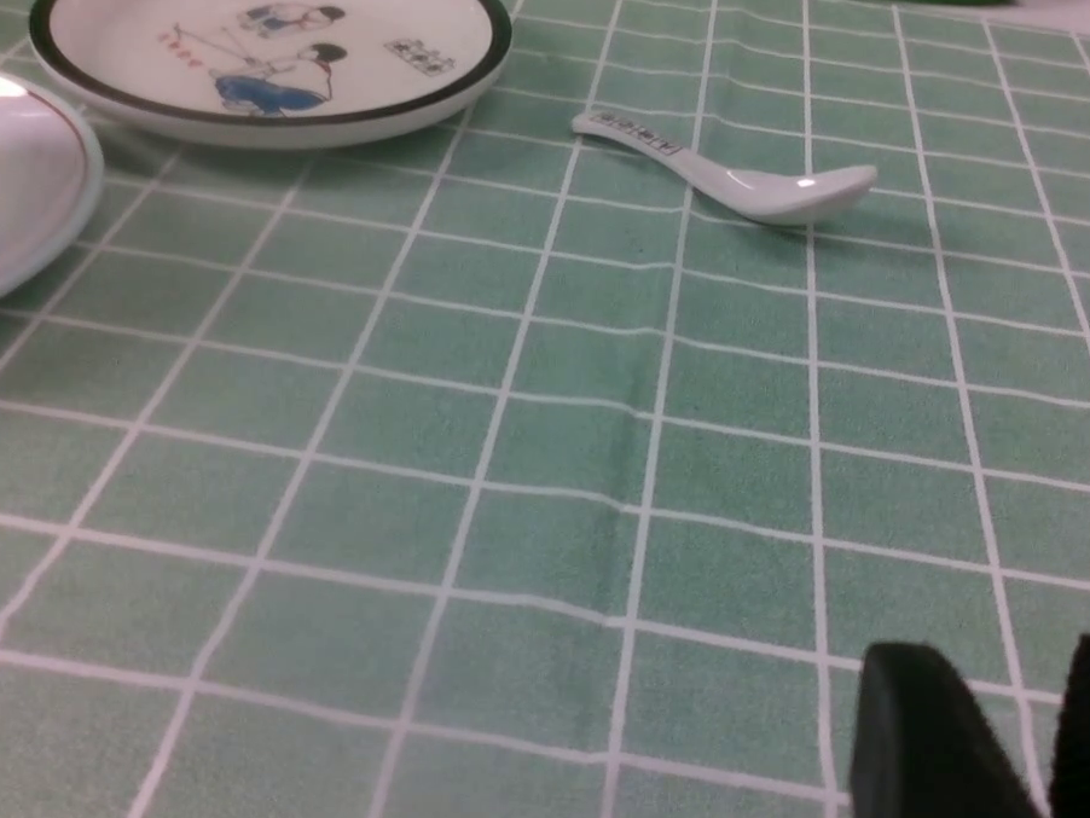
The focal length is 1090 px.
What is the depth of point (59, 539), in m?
0.281
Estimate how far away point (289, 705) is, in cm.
25.3
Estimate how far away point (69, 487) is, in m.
0.293
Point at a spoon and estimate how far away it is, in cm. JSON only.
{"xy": [776, 199], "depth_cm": 41.2}
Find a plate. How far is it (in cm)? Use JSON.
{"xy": [233, 63], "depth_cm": 46.2}
